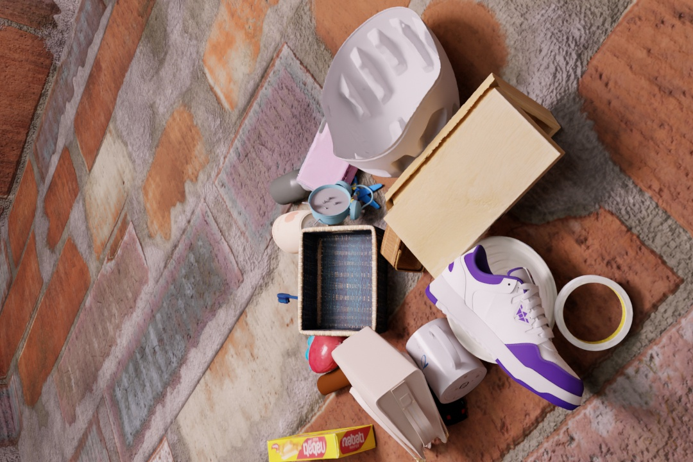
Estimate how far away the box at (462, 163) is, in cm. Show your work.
Opposite edges: (538, 103), (393, 267)
Actual size ≈ 30.7 cm
Size in the image = √((538 - 393)² + (267 - 103)²) = 219 px
Focal length ≈ 590 px
Distance = focal length × actual size / size in the image = 590 × 30.7 / 219 = 82.7 cm
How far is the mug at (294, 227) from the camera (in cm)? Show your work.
Opposite edges: (310, 210), (277, 246)
Actual size ≈ 9.5 cm
Size in the image = √((310 - 277)² + (246 - 210)²) = 49 px
Distance = focal length × actual size / size in the image = 590 × 9.5 / 49 = 114.4 cm
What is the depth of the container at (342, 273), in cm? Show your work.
Opposite edges: (342, 225), (342, 336)
Actual size ≈ 19.3 cm
Size in the image = 336 - 225 = 111 px
Distance = focal length × actual size / size in the image = 590 × 19.3 / 111 = 102.6 cm
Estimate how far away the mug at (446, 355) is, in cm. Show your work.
Opposite edges: (421, 326), (468, 393)
Actual size ≈ 12.1 cm
Size in the image = √((468 - 421)² + (393 - 326)²) = 82 px
Distance = focal length × actual size / size in the image = 590 × 12.1 / 82 = 87.1 cm
